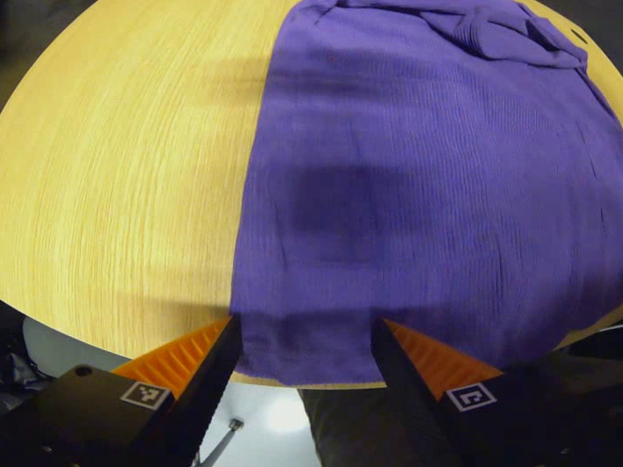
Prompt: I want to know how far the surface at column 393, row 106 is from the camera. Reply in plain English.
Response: Seen from the camera, the surface at column 393, row 106 lies at a depth of 16.5 centimeters.

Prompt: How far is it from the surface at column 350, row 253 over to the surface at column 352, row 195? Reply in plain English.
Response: In the real scene, the surface at column 350, row 253 and the surface at column 352, row 195 are separated by 3.7 centimeters, point to point.

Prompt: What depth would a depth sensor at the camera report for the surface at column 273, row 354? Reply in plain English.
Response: Relative to the camera, the surface at column 273, row 354 sits at a depth of 14.4 centimeters.

